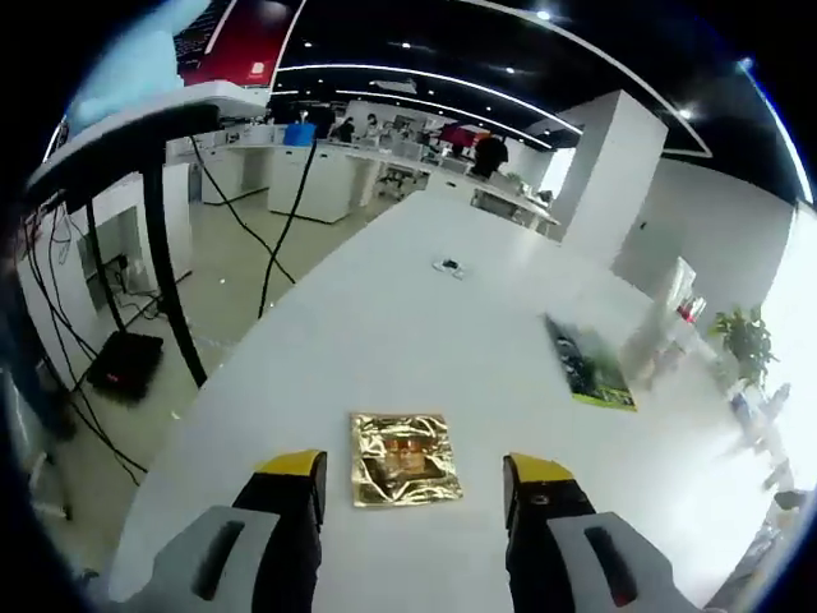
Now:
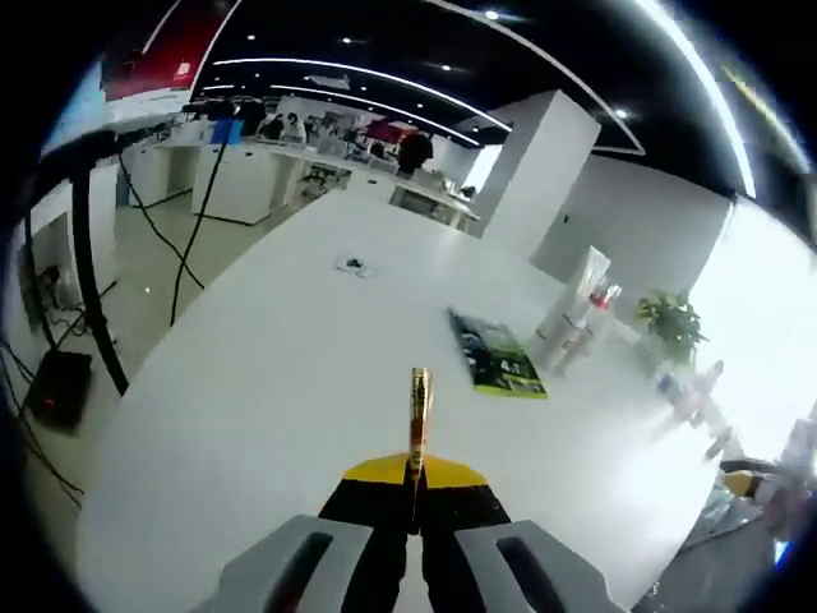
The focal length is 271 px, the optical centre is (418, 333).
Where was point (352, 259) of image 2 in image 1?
[448, 260]
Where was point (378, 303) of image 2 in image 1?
[478, 305]
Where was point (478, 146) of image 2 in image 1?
[550, 149]
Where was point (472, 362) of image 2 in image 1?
[570, 369]
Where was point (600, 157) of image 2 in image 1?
[669, 160]
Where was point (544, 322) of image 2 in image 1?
[634, 333]
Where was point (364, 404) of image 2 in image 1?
[470, 407]
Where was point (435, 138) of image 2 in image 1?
[508, 141]
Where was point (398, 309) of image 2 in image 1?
[498, 312]
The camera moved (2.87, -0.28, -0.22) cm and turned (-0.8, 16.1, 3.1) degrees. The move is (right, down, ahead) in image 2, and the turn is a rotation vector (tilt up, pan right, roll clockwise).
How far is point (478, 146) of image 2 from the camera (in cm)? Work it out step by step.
Same point in image 1: (550, 149)
Lens distortion: too large to triangulate
Estimated depth ≈ 480.5 cm
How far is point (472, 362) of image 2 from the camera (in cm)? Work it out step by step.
Same point in image 1: (570, 369)
Lens distortion: too large to triangulate
Estimated depth ≈ 30.8 cm
